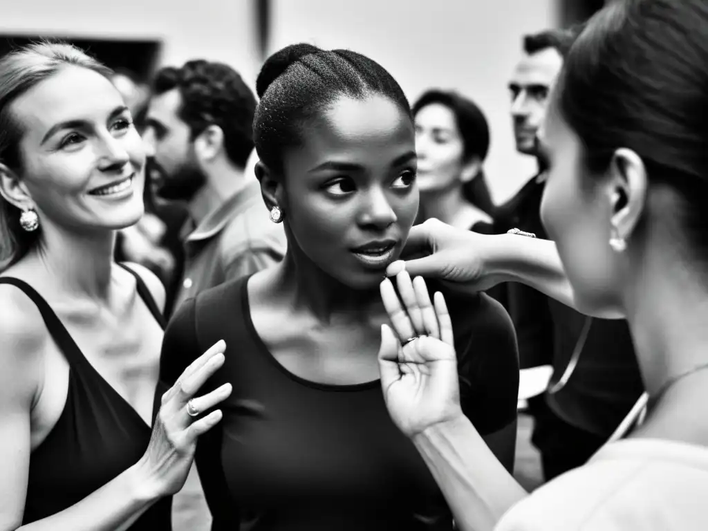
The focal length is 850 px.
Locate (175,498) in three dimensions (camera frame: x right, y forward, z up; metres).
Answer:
(-0.38, 1.81, -0.50)

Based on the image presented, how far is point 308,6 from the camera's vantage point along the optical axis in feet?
20.8

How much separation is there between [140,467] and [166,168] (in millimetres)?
1779

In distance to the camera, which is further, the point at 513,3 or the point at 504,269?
the point at 513,3

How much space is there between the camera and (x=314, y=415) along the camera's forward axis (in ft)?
4.57

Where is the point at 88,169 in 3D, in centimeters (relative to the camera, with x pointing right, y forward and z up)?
(-51, 162, 19)

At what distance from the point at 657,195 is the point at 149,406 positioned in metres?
1.13

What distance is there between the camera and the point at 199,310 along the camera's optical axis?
4.97ft

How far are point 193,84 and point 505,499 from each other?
2.26 metres

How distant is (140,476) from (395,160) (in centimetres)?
70

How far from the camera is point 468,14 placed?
21.6ft

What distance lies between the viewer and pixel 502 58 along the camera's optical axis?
6605 mm

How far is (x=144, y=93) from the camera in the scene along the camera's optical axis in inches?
208

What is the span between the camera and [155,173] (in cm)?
325

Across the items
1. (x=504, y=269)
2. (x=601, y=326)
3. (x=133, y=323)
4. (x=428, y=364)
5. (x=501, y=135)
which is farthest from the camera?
(x=501, y=135)

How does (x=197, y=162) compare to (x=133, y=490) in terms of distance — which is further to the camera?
(x=197, y=162)

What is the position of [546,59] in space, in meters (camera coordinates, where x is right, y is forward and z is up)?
(0.82, 3.59, 0.87)

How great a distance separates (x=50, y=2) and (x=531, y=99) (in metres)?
3.86

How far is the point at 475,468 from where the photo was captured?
3.67 ft

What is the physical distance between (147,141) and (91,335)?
1.59 metres

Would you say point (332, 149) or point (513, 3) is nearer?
point (332, 149)

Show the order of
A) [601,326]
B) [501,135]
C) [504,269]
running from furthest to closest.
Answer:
1. [501,135]
2. [601,326]
3. [504,269]

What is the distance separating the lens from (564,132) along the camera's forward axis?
102 cm
